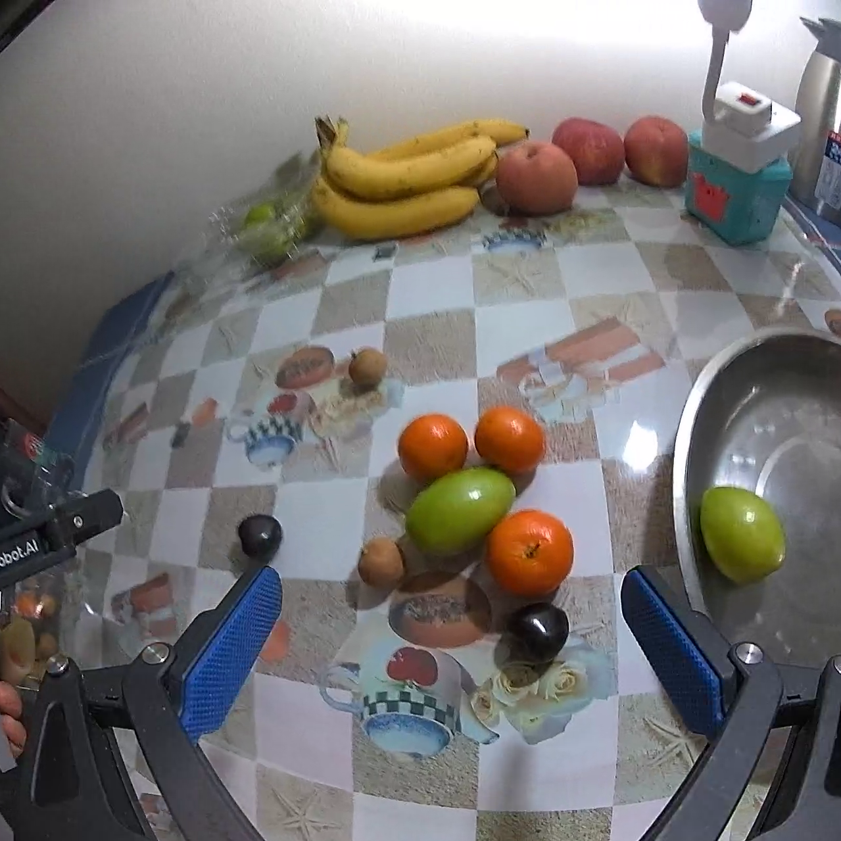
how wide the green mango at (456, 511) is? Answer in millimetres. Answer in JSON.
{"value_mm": 34}

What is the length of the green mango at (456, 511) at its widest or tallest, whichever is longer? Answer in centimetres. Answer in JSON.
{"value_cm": 5.2}

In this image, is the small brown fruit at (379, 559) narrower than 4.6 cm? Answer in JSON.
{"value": true}

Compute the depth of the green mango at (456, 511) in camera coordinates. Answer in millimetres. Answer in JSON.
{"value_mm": 181}

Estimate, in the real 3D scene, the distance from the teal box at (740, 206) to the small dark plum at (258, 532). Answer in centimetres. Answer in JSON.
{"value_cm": 42.4}

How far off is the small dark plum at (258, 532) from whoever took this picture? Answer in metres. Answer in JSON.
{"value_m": 0.215}

